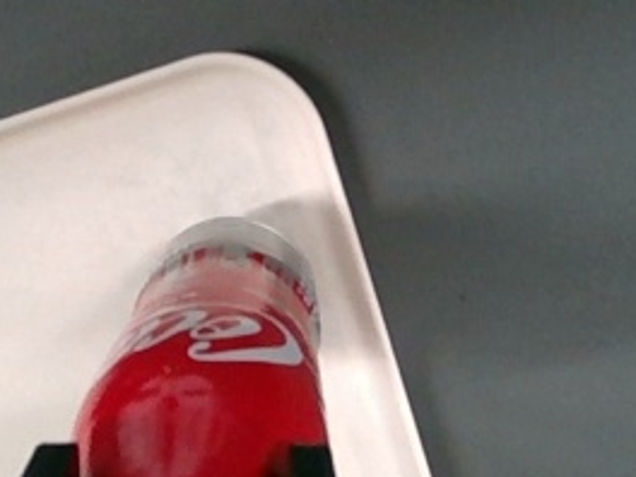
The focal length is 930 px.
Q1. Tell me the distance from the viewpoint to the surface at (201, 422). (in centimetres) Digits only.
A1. 15.1

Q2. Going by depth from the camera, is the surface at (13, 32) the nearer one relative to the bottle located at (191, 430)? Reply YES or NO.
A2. NO

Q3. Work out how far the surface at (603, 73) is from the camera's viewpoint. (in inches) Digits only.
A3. 11.6

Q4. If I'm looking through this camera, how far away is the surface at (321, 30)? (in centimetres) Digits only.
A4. 29.3

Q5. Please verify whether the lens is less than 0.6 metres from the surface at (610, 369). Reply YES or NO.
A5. YES

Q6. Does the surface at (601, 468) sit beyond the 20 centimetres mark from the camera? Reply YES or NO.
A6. YES

